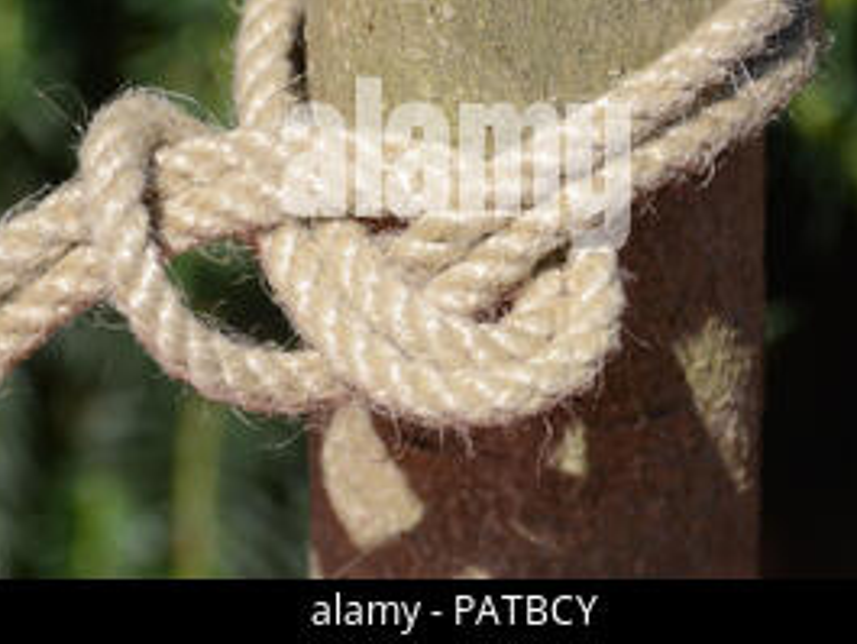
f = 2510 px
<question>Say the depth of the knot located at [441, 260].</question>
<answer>Its depth is about 40.4 cm.</answer>
